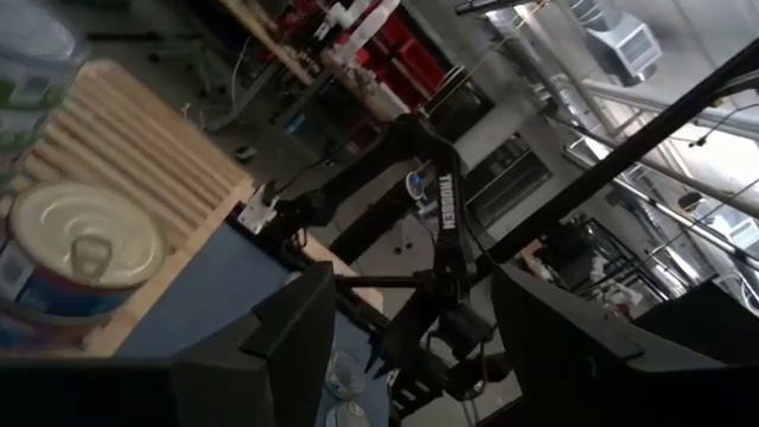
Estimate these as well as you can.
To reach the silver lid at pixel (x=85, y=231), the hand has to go left.
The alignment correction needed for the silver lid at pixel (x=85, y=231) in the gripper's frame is 0.191 m left and 0.032 m down.
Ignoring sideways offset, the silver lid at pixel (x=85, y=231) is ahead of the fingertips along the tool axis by 0.117 m.
